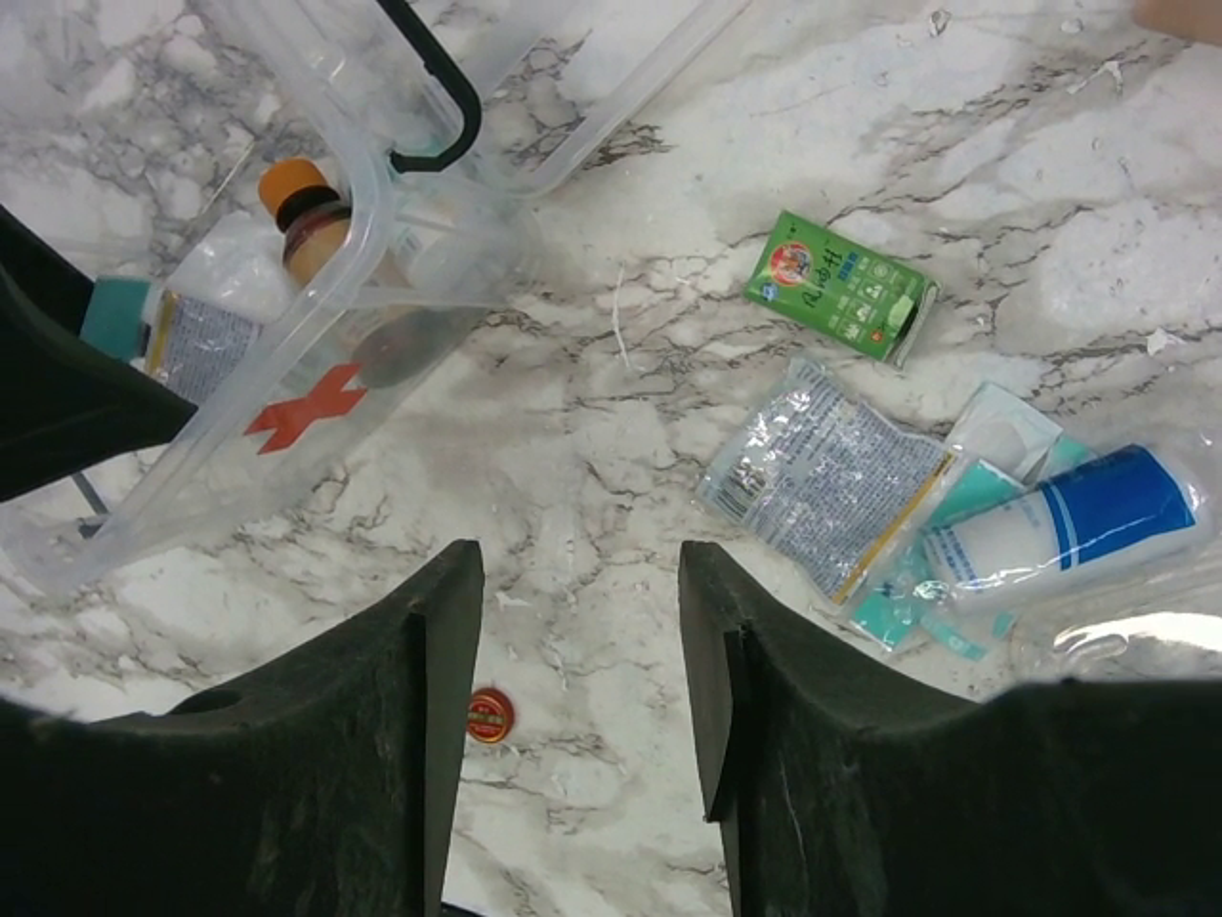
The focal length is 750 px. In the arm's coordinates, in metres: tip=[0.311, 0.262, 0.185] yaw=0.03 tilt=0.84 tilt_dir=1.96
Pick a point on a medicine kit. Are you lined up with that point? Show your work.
Medicine kit: at (210, 476)
Spot straight below the gripper: (734, 468)
Offset right in the picture ≈ -0.178 m
Offset up in the picture ≈ -0.001 m
Picture right, in the arm's axes = (cos(yaw), sin(yaw)) = (cos(0.03), sin(0.03)) = (1.000, 0.030)
Picture up, in the arm's axes = (-sin(yaw), cos(yaw)) = (-0.030, 1.000)
Move = offset right × picture right + offset up × picture up = -0.178 × (1.000, 0.030) + (-0.001) × (-0.030, 1.000) = (-0.178, -0.006) m
New position = tip + move = (0.311, 0.262) + (-0.178, -0.006) = (0.133, 0.256) m
Length of the move = √((-0.178)² + (-0.006)²) = 0.178 m
Lined up (within 0.02 m)? 0.178 ≥ 0.02, so no
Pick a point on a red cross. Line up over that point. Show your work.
Red cross: at (306, 407)
Spot straight below the gripper: (734, 468)
Offset right in the picture ≈ -0.157 m
Offset up in the picture ≈ 0.024 m
Picture right, in the arm's axes = (cos(yaw), sin(yaw)) = (cos(0.03), sin(0.03)) = (1.000, 0.030)
Picture up, in the arm's axes = (-sin(yaw), cos(yaw)) = (-0.030, 1.000)
Move = offset right × picture right + offset up × picture up = -0.157 × (1.000, 0.030) + 0.024 × (-0.030, 1.000) = (-0.158, 0.019) m
New position = tip + move = (0.311, 0.262) + (-0.158, 0.019) = (0.153, 0.281) m
Length of the move = √((-0.158)² + 0.019²) = 0.159 m
Already lined up (within 0.02 m)? 0.159 ≥ 0.02, so no
